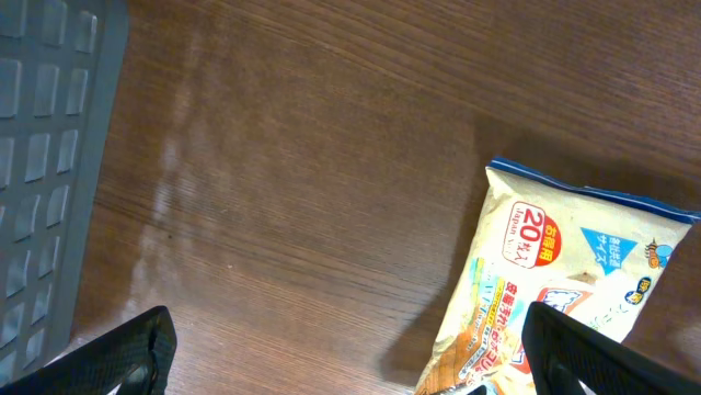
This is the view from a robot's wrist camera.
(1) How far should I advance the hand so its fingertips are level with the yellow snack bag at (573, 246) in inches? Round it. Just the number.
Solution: 4
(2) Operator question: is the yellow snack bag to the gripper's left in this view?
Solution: no
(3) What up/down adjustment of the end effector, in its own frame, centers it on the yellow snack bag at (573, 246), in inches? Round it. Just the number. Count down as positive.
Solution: 2
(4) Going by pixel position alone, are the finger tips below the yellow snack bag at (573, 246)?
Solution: yes
